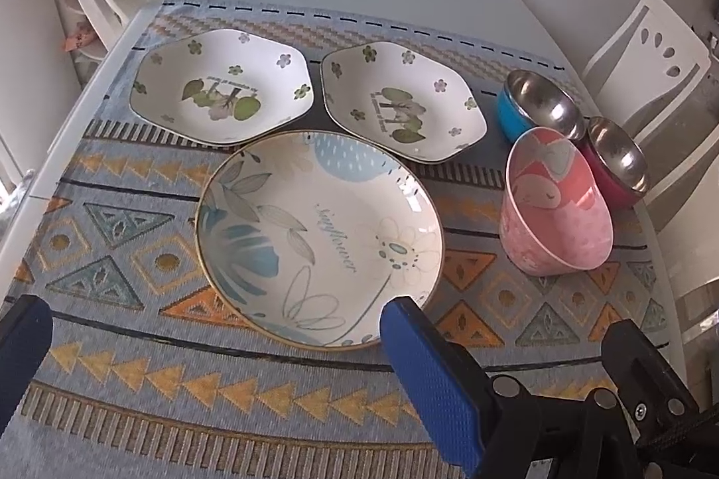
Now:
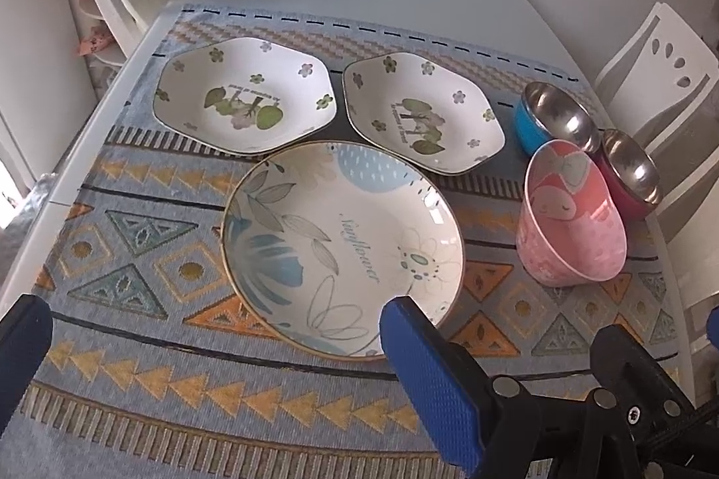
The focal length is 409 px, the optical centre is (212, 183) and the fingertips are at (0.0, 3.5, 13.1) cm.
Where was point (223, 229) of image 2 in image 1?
[197, 220]
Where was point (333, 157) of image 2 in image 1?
[310, 147]
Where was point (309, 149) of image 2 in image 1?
[285, 139]
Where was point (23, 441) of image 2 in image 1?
[6, 435]
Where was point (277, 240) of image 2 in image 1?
[253, 230]
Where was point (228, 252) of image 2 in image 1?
[202, 243]
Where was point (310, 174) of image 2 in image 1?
[287, 164]
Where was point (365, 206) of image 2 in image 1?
[342, 196]
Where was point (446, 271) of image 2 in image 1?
[425, 260]
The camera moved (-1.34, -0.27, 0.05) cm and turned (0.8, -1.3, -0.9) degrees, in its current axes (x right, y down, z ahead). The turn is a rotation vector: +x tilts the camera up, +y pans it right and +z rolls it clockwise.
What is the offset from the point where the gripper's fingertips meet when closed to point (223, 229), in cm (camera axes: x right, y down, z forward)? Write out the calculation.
In image 1: (197, 220)
Lens distortion: small
Corrected for the turn = (197, 220) rotated by (-0.8, 1.3, 0.9) degrees = (206, 226)
Shift in x = 206 − 223 = -17 px
Pixels from centre = 206 − 212 = -6 px
Depth = (focal length × move right − pixels from centre × move ahead) ÷ shift = (409 × (-1.34) − (-6) × 0.05) ÷ (-17) = (-548.06 − (-0.3)) ÷ (-17) = -547.76 ÷ (-17) = 32.2 cm
Right of the camera = (x − centre x) × depth ÷ focal length = (223 − 212) × 32.2 ÷ 409 = 0.9 cm
Down from the camera = (y − centre y) × depth ÷ focal length = (229 − 183) × 32.2 ÷ 409 = 3.6 cm
Offset = (right, down, depth) − fingertips = (0.9, 3.6, 32.2) − (0.0, 3.5, 13.1) = (0.9, 0.1, 19.1) cm
Between the fingers? no
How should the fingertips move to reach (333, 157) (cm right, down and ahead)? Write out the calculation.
In image 1: (310, 147)
Lens distortion: too large to triangulate
Estimated depth ≈ 36.6 cm
Right of the camera ≈ 11.2 cm
Down from the camera ≈ -2.4 cm
Offset = (right, down, depth) − fingertips = (11.2, -2.4, 36.6) − (0.0, 3.5, 13.1) = (11.2, -5.9, 23.5) cm
Between the fingers? no
